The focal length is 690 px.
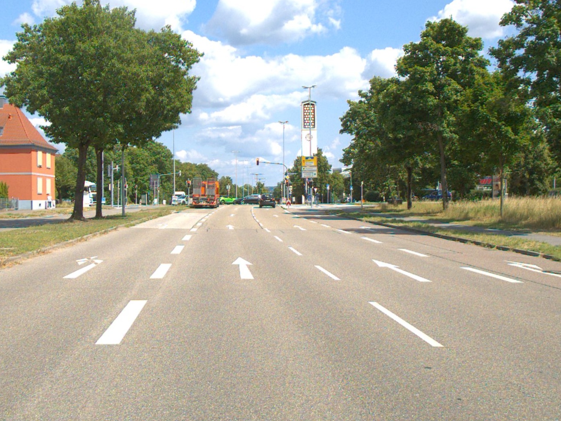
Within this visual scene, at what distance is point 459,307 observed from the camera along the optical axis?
33.5ft

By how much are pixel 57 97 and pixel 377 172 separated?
1531 inches

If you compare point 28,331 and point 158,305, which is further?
point 158,305

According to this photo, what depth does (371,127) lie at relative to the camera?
187 ft

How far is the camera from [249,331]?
25.8 ft

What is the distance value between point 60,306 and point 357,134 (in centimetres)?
4984

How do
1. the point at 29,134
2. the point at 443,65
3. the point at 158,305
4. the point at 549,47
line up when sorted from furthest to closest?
the point at 29,134, the point at 443,65, the point at 549,47, the point at 158,305

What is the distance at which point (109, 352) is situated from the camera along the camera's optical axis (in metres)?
6.75

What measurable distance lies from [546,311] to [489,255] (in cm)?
1036

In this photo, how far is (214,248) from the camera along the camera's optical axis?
20.7 metres

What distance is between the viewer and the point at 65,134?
3595 cm

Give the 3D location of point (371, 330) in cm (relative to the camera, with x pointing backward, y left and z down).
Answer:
(-813, -104, 132)

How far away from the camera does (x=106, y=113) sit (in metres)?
35.0

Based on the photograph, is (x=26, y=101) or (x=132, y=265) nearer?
(x=132, y=265)

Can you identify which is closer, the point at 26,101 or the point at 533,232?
the point at 533,232

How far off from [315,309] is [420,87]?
3807cm

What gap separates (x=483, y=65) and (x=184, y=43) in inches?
850

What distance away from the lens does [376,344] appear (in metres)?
7.48

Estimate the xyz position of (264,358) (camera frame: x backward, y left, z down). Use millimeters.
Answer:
(-6693, 151, 1353)

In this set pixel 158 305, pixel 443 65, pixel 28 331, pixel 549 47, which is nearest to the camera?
pixel 28 331

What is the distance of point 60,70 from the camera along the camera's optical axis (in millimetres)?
33561

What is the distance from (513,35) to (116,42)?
18628mm

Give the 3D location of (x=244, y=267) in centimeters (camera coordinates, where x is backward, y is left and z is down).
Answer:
(-1535, 80, 119)
